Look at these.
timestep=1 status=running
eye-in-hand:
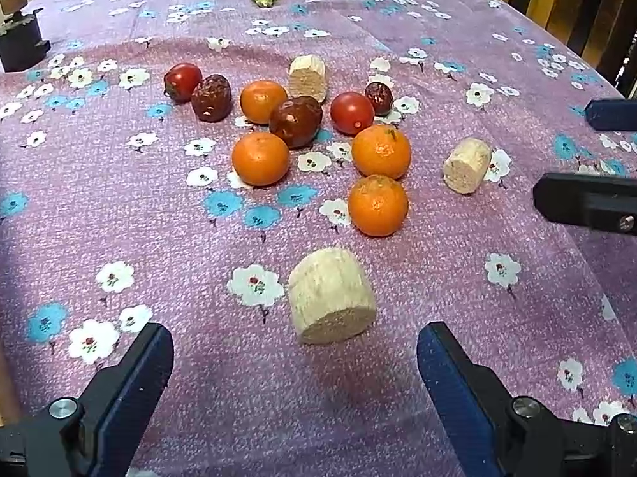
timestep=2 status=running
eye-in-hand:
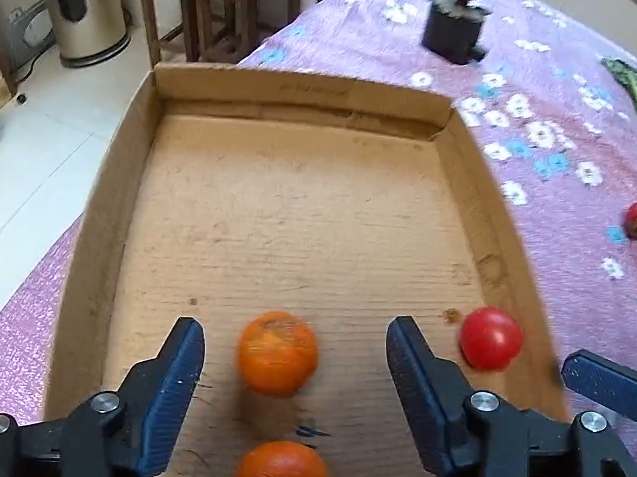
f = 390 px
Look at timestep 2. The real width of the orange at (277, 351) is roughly 3 cm.
